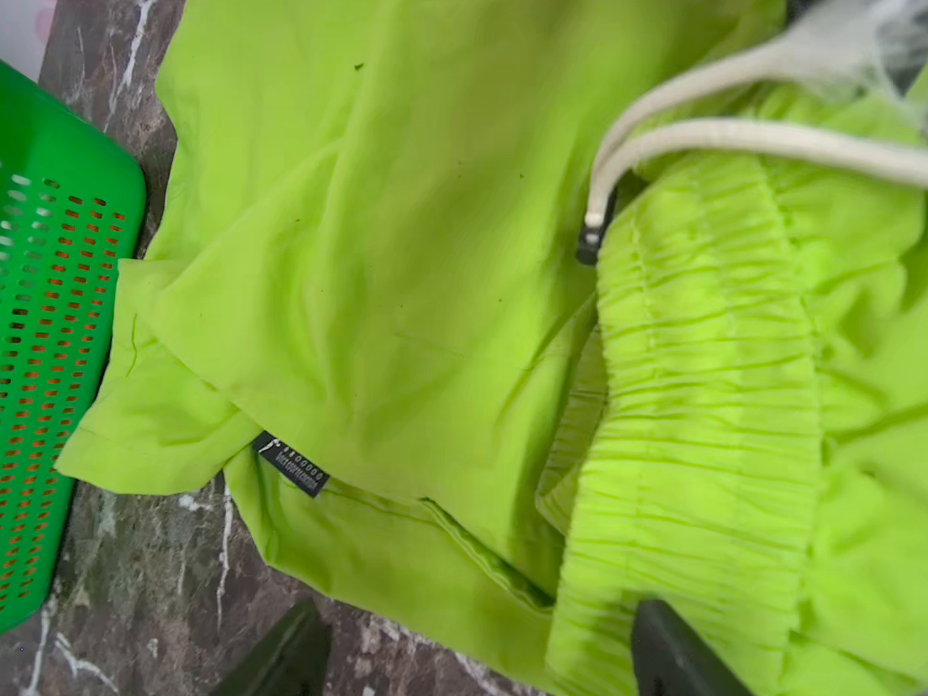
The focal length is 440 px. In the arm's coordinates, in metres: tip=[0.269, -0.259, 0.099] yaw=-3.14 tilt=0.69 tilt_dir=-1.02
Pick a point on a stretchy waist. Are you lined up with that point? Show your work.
Stretchy waist: pixel (703, 389)
Where the gripper would land if it went straight down: (557, 545)
Gap right in the image ≈ 0.045 m
Gap up in the image ≈ 0.047 m
Image right, in the arm's axes = (cos(yaw), sin(yaw)) = (cos(-3.14), sin(-3.14)) = (-1.000, -0.002)
Image up, in the arm's axes = (-sin(yaw), cos(yaw)) = (0.002, -1.000)
Move = gap right · image right + gap up · image up = 0.045 · (-1.000, -0.002) + 0.047 · (0.002, -1.000) = (-0.045, -0.047) m
Goal = tip + move = (0.269, -0.259) + (-0.045, -0.047) = (0.224, -0.306) m
Distance to move = √((-0.045)² + (-0.047)²) = 0.065 m
Lined up (within 0.02 m)? 0.065 ≥ 0.02, so no
